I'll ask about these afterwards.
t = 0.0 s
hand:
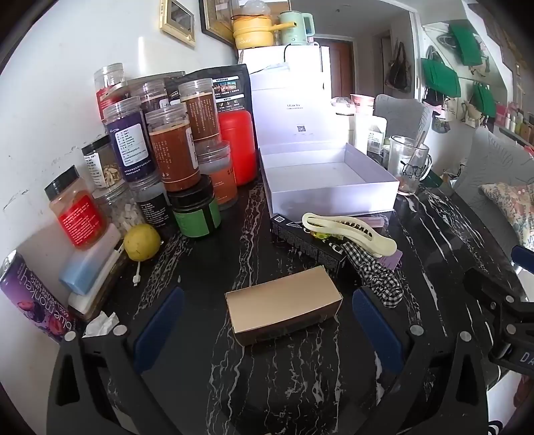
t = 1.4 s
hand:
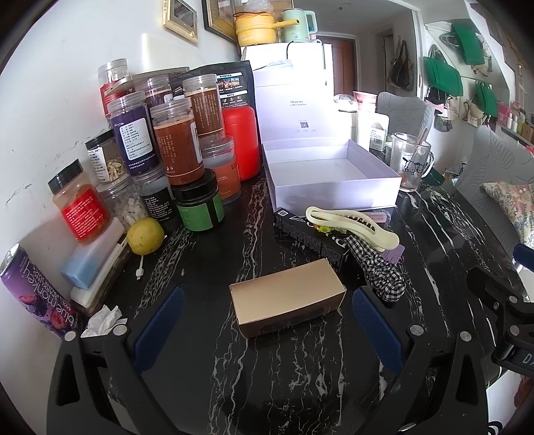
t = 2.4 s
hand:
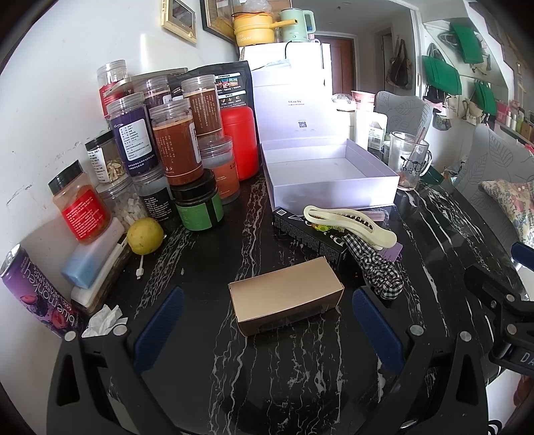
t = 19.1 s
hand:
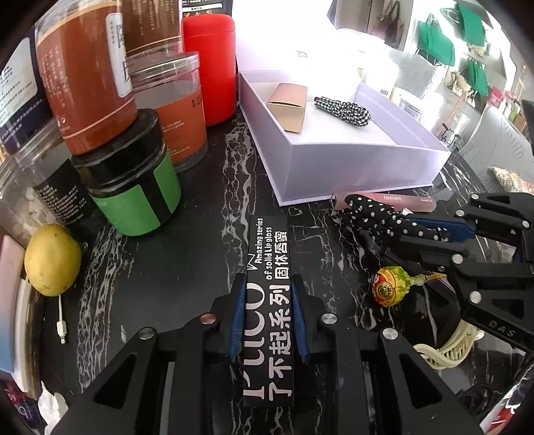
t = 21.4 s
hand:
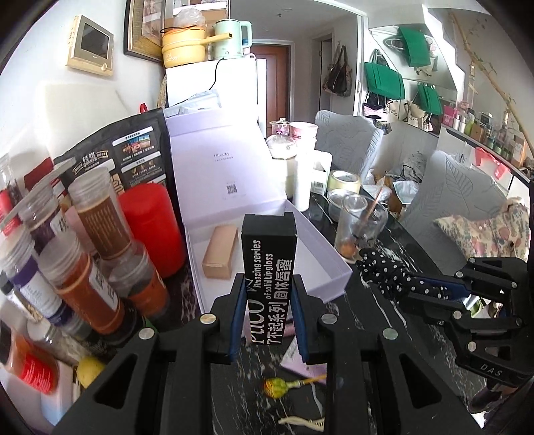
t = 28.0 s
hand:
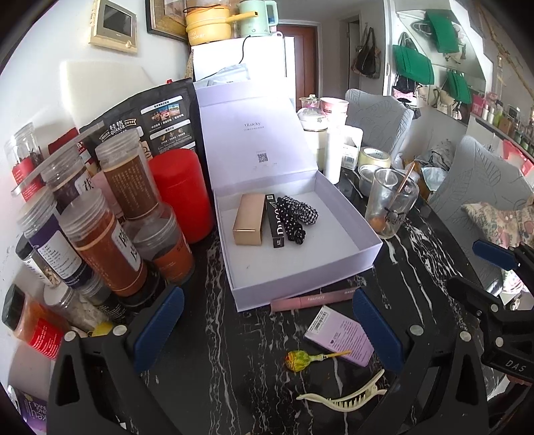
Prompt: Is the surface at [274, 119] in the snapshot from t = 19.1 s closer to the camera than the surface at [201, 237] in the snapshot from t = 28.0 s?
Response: Yes

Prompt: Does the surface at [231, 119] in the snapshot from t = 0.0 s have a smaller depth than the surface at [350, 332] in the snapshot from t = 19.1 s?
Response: No

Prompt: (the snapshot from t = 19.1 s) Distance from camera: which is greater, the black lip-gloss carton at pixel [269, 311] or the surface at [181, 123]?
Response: The surface at [181, 123]

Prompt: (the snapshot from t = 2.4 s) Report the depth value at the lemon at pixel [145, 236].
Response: 0.254 meters

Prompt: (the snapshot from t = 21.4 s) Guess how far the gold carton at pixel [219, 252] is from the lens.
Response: 0.336 meters

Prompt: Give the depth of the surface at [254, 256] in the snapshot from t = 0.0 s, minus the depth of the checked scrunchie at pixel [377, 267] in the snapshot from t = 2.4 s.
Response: 0.074 meters

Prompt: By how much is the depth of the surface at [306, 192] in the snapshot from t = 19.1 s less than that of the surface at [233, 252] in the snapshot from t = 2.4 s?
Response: 0.109 meters

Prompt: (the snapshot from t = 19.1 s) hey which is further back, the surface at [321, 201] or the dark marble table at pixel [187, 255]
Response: The surface at [321, 201]

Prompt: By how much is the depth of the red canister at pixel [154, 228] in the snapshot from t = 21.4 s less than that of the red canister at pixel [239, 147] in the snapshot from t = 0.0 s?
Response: 0.100 meters

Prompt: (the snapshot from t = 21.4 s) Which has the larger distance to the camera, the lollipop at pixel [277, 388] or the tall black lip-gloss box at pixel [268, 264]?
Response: The lollipop

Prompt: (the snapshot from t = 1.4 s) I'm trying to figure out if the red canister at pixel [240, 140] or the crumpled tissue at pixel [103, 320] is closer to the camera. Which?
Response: The crumpled tissue

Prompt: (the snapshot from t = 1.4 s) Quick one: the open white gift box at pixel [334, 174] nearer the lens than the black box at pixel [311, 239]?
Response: No

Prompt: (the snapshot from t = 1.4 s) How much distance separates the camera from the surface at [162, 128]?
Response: 0.215 meters

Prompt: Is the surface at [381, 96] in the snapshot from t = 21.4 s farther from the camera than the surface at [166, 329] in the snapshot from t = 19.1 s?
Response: Yes

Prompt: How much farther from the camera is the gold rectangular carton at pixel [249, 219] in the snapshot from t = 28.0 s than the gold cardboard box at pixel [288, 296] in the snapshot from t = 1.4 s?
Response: 0.165 meters

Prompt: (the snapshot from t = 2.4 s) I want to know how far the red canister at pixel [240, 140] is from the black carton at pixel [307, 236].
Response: 0.240 meters

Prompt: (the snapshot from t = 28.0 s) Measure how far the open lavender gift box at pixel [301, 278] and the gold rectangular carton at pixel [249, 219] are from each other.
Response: 0.136 meters

